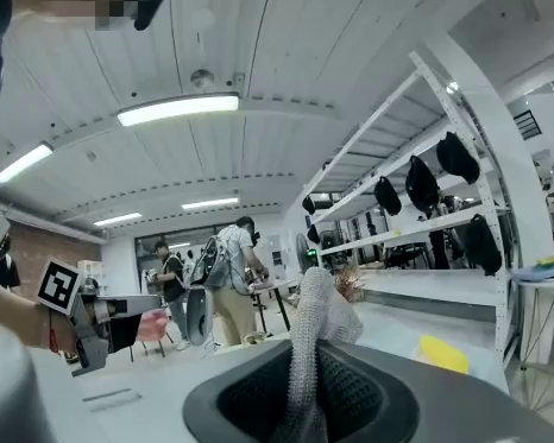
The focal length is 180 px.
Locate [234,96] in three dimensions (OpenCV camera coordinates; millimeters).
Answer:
(-430, -1210, 1602)

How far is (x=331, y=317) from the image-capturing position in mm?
101

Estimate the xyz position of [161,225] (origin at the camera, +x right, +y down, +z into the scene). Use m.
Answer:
(-3.271, 0.025, 4.740)

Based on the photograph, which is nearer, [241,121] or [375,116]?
[375,116]

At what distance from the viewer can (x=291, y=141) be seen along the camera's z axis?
3.014m

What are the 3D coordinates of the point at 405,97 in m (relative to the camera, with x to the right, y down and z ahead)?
(0.830, -0.883, 0.930)

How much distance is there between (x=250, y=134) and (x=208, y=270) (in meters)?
2.157

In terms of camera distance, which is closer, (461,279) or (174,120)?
(461,279)

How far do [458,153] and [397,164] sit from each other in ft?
1.410

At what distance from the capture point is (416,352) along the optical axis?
293 millimetres

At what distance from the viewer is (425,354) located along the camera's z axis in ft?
0.859

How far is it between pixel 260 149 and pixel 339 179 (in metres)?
1.571

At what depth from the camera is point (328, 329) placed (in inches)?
3.87

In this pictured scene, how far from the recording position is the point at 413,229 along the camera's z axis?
35.43 inches

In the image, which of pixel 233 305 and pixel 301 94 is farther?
pixel 301 94

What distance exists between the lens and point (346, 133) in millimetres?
2515

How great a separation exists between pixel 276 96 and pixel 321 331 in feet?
8.412

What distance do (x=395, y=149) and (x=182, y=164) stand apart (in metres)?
3.206

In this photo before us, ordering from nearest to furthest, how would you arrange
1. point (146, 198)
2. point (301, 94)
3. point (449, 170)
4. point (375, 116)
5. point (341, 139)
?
point (449, 170) < point (375, 116) < point (301, 94) < point (341, 139) < point (146, 198)

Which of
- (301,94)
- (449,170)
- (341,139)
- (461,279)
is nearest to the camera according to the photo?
(449,170)

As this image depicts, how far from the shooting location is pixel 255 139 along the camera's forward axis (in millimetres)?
2827

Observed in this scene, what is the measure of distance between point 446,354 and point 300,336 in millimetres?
411

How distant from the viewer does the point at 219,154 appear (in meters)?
3.038
